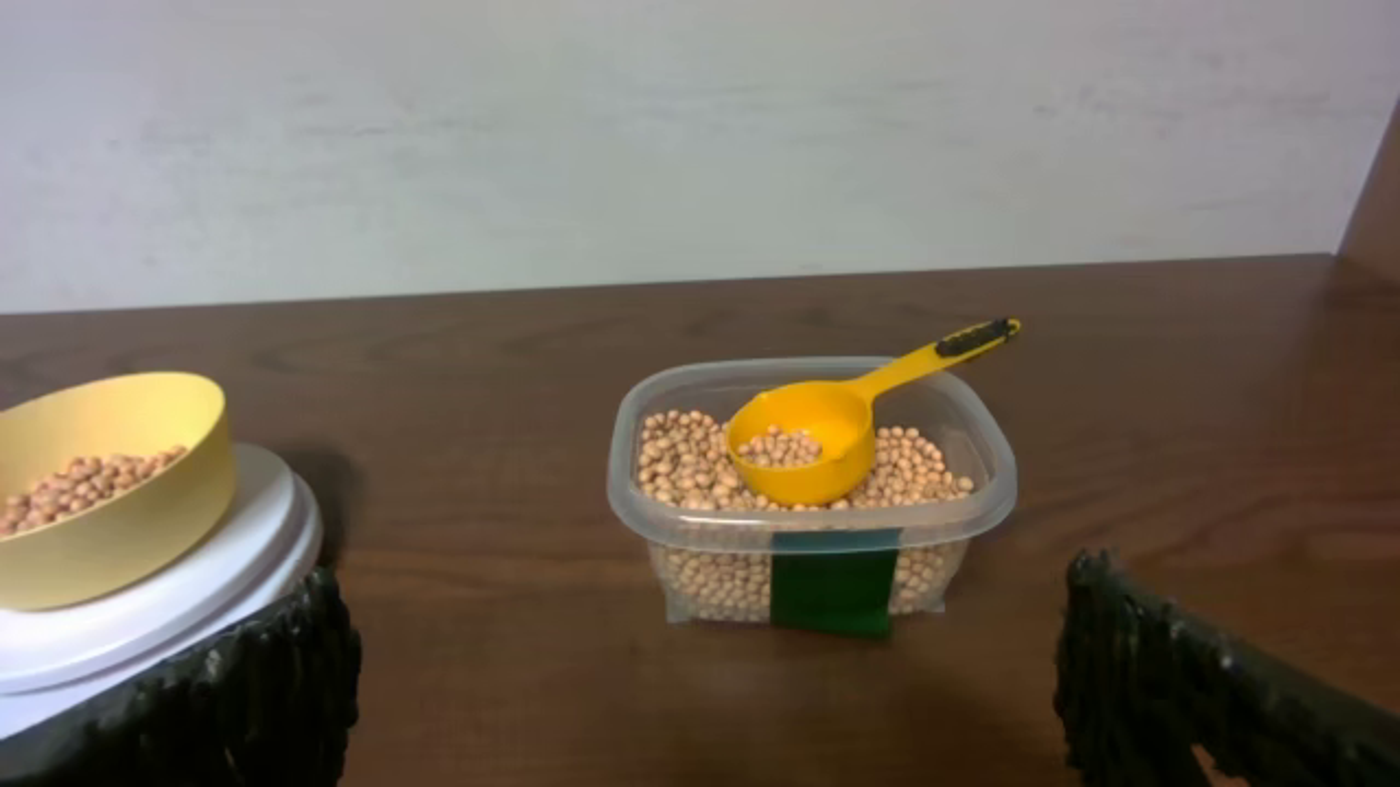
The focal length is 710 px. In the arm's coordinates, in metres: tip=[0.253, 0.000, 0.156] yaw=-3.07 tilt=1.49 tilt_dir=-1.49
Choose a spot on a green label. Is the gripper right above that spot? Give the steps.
Green label: pixel (834, 580)
Spot straight below the gripper: below the picture
Error right in the picture ≈ 0.045 m
Error up in the picture ≈ 0.137 m
Picture right, in the arm's axes = (cos(yaw), sin(yaw)) = (cos(-3.07), sin(-3.07)) = (-0.997, -0.072)
Picture up, in the arm's axes = (-sin(yaw), cos(yaw)) = (0.072, -0.997)
Move = error right · picture right + error up · picture up = 0.045 · (-0.997, -0.072) + 0.137 · (0.072, -0.997) = (-0.035, -0.140) m
Target = tip + move = (0.253, 0.000) + (-0.035, -0.140) = (0.218, -0.140) m
Length of the move = √((-0.035)² + (-0.140)²) = 0.144 m
Lined up (within 0.02 m)? 0.144 ≥ 0.02, so no
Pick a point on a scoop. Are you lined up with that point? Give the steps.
Scoop: pixel (823, 405)
Spot straight below the gripper: below the picture
Error right in the picture ≈ 0.049 m
Error up in the picture ≈ 0.202 m
Picture right, in the arm's axes = (cos(yaw), sin(yaw)) = (cos(-3.07), sin(-3.07)) = (-0.997, -0.072)
Picture up, in the arm's axes = (-sin(yaw), cos(yaw)) = (0.072, -0.997)
Move = error right · picture right + error up · picture up = 0.049 · (-0.997, -0.072) + 0.202 · (0.072, -0.997) = (-0.034, -0.205) m
Target = tip + move = (0.253, 0.000) + (-0.034, -0.205) = (0.219, -0.205) m
Length of the move = √((-0.034)² + (-0.205)²) = 0.208 m
Lined up (within 0.02 m)? 0.208 ≥ 0.02, so no
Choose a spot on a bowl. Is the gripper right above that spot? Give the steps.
Bowl: pixel (138, 414)
Spot straight below the gripper: below the picture
Error right in the picture ≈ -0.270 m
Error up in the picture ≈ 0.215 m
Picture right, in the arm's axes = (cos(yaw), sin(yaw)) = (cos(-3.07), sin(-3.07)) = (-0.997, -0.072)
Picture up, in the arm's axes = (-sin(yaw), cos(yaw)) = (0.072, -0.997)
Move = error right · picture right + error up · picture up = -0.270 · (-0.997, -0.072) + 0.215 · (0.072, -0.997) = (0.285, -0.195) m
Target = tip + move = (0.253, 0.000) + (0.285, -0.195) = (0.538, -0.195) m
Length of the move = √(0.285² + (-0.195)²) = 0.345 m
Lined up (within 0.02 m)? 0.345 ≥ 0.02, so no
